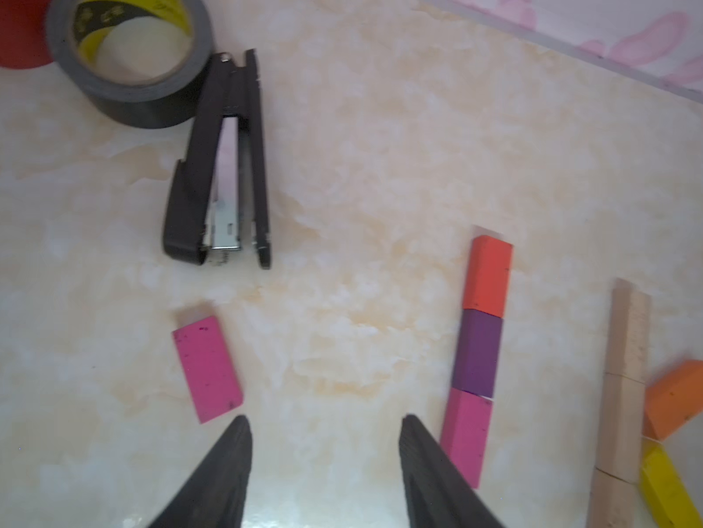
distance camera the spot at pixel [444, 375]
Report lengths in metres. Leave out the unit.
0.250
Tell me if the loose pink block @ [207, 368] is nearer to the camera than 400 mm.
Yes.
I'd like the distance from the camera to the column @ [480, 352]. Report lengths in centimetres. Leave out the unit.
24.5
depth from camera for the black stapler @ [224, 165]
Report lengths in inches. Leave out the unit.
8.0
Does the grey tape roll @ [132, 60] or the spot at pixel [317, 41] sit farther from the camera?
spot at pixel [317, 41]
